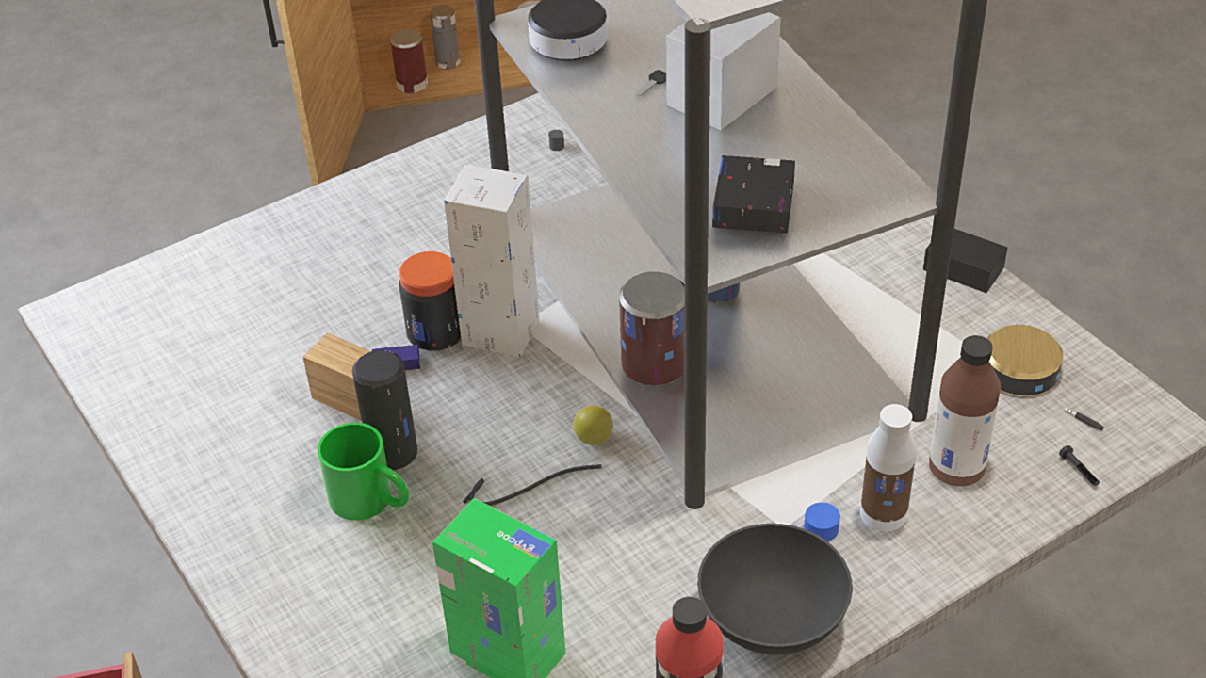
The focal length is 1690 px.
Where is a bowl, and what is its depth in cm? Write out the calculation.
Pixel: (774, 588)
Endpoints: (705, 553), (840, 621)
Size in the image = sqrt((840 - 705)**2 + (621 - 553)**2) = 151 px
Physical size ~ 14.3 cm
Depth = focal length * physical size / size in the image = 1690 * 14.3 / 151 = 160.0 cm
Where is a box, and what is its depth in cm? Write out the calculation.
Pixel: (500, 593)
Endpoints: (441, 593), (559, 584)
Size in the image = sqrt((559 - 441)**2 + (593 - 584)**2) = 118 px
Physical size ~ 11.0 cm
Depth = focal length * physical size / size in the image = 1690 * 11.0 / 118 = 157.5 cm
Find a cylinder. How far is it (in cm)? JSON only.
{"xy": [823, 520], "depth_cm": 169.3}
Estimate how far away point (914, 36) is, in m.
3.673
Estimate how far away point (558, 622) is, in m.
1.567
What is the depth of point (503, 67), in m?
3.619
